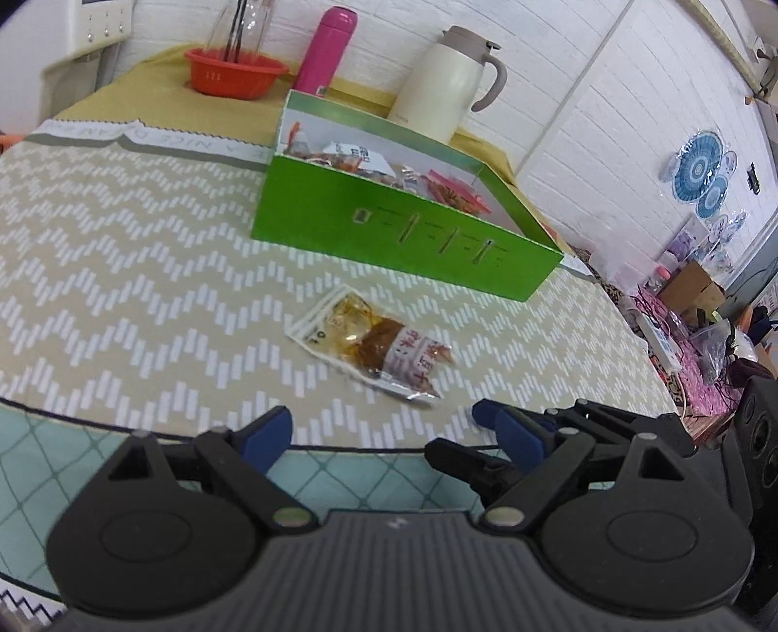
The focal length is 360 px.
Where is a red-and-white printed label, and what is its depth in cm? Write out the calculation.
Location: (409, 360)
Opposite edges: (401, 381), (424, 336)
Size in the image = √((424 - 401)² + (381 - 336)²) = 51 px
True size ≈ 2.8 cm
Distance = focal length × true size / size in the image = 360 × 2.8 / 51 = 19.8 cm
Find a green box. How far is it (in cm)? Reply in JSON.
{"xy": [311, 207], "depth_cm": 23.4}
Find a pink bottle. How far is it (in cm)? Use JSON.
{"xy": [339, 23], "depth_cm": 43.7}
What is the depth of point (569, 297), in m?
0.45
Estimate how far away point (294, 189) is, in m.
0.22
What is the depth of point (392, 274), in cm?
29.1
